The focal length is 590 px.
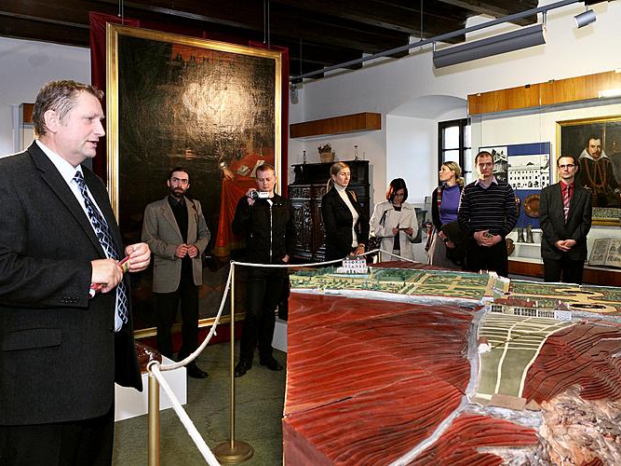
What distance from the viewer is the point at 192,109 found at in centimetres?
618

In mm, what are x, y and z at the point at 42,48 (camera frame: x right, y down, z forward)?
(-4307, -2956, 9640)

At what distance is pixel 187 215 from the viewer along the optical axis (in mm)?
5612

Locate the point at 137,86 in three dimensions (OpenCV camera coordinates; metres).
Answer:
(-1.67, -1.41, 5.75)

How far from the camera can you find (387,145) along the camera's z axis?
9768 millimetres

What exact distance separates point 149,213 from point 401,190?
2873 millimetres

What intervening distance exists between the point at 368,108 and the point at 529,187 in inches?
164

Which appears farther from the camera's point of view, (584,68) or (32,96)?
(32,96)

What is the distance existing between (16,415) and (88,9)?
7058 millimetres

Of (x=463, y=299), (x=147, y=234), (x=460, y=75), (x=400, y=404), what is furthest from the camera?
(x=460, y=75)

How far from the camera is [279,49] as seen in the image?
6792 mm

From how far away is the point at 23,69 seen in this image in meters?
9.51

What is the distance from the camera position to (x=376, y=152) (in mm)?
10022

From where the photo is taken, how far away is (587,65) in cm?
653

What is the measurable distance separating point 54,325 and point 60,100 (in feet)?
2.48

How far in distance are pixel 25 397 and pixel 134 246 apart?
0.59m

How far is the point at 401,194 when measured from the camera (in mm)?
6800

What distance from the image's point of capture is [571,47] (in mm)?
6710

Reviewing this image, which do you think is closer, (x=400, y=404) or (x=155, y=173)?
(x=400, y=404)

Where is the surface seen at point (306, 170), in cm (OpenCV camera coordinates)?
(-7, -116, 1091)

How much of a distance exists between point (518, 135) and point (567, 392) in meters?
5.74

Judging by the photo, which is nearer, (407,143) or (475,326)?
(475,326)

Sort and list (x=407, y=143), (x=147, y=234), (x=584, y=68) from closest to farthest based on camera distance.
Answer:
(x=147, y=234)
(x=584, y=68)
(x=407, y=143)
